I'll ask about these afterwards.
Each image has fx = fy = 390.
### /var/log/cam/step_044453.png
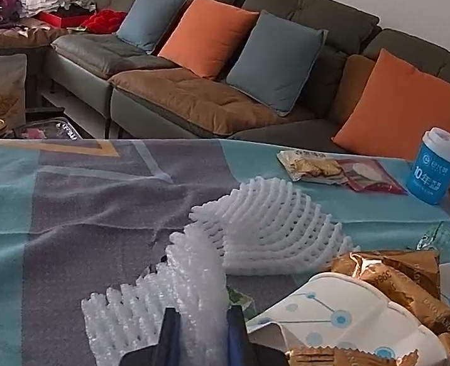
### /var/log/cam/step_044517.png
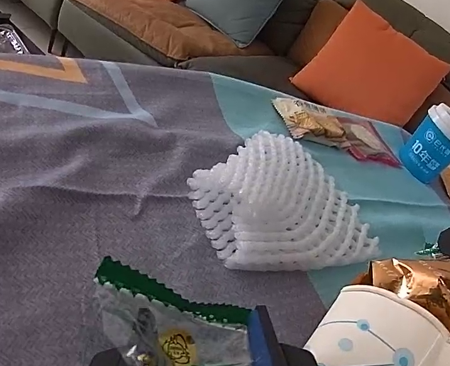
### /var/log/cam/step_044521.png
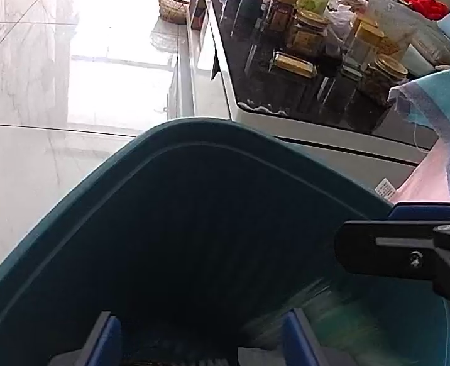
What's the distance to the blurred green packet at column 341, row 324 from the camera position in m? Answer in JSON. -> {"answer_m": 0.22}
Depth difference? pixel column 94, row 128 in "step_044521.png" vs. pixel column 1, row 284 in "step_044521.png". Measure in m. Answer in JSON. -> {"answer_m": 1.07}
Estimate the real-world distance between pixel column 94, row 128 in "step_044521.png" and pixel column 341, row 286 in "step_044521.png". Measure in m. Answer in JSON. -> {"answer_m": 1.11}
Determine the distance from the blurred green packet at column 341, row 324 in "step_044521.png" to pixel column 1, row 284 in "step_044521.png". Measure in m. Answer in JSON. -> {"answer_m": 0.19}
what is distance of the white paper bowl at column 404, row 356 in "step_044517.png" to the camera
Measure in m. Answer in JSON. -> {"answer_m": 0.12}
